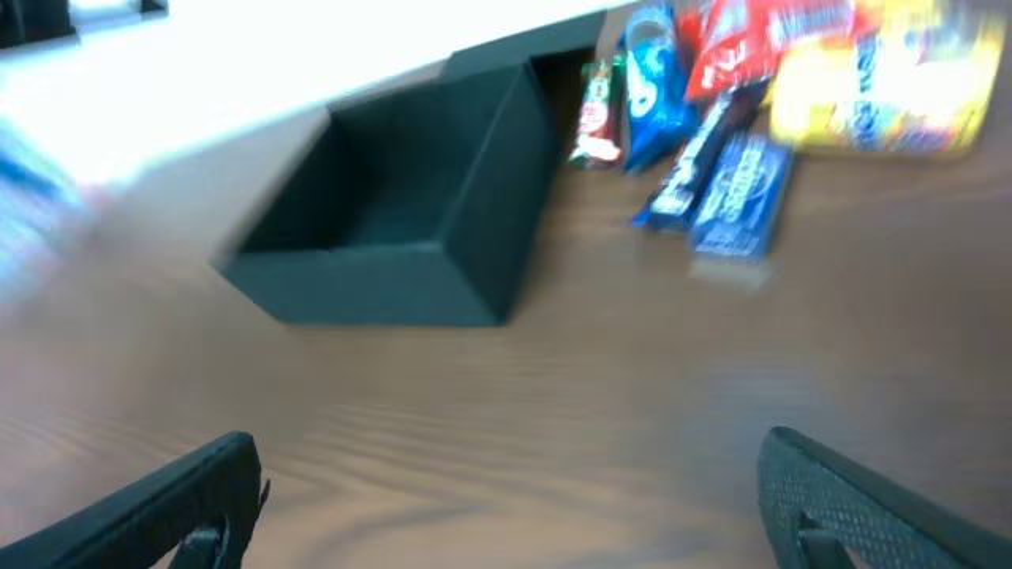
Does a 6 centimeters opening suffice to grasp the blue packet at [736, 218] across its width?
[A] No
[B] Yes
[B] Yes
